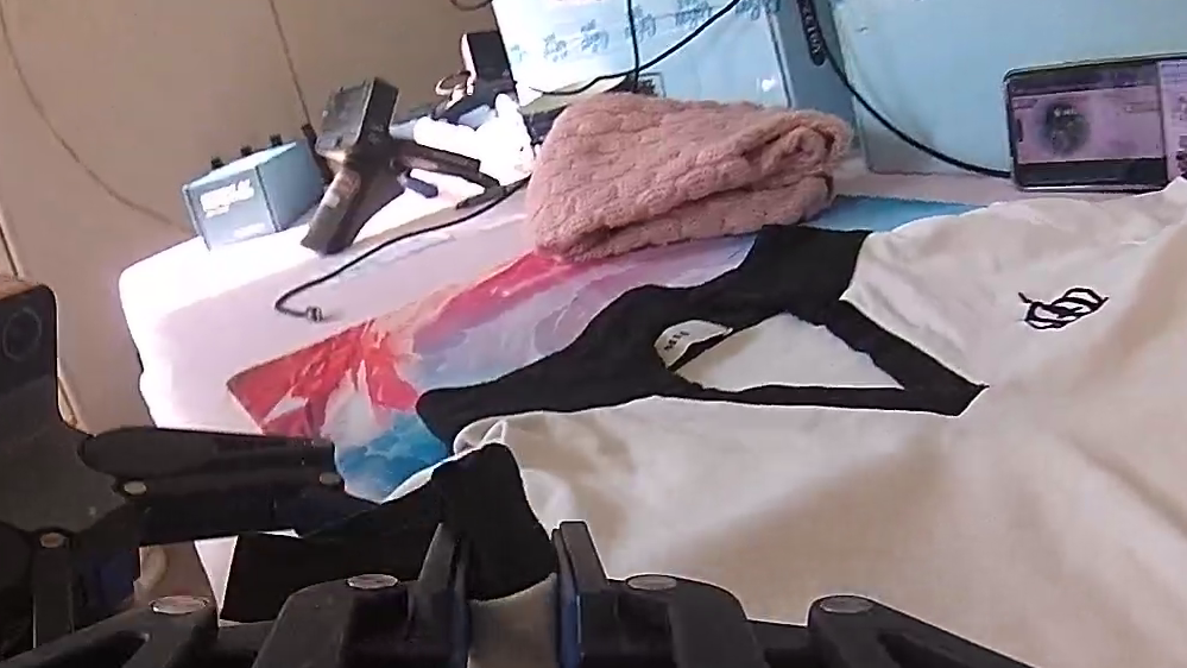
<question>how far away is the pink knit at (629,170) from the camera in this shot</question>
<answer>56 centimeters</answer>
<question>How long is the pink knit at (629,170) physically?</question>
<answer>20 centimeters</answer>
